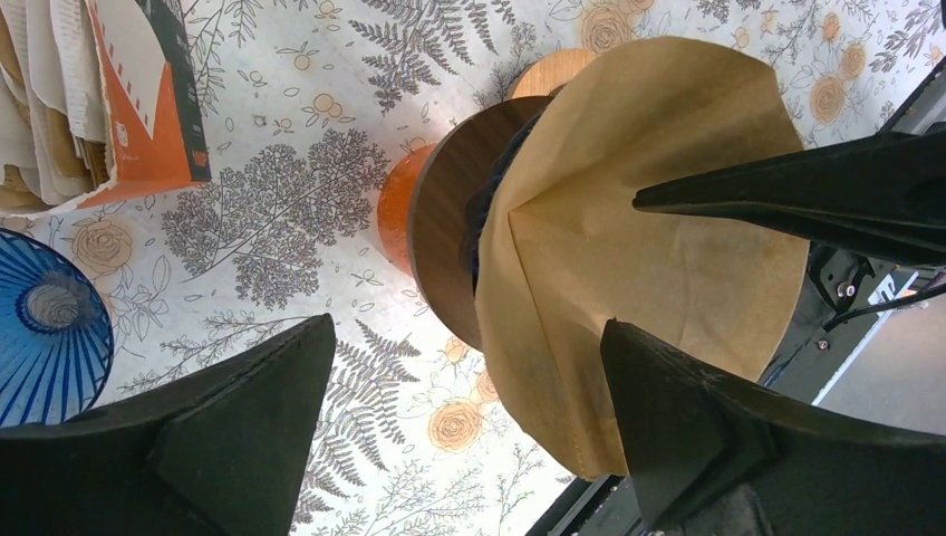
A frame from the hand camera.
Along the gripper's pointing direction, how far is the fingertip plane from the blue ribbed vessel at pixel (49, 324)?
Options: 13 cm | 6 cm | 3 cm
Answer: 6 cm
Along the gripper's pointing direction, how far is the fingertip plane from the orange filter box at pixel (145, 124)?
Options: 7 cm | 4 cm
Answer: 7 cm
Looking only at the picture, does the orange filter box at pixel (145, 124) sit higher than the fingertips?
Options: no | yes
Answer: yes
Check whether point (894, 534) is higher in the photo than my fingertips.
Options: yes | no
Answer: no
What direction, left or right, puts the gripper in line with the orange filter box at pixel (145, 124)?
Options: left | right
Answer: left
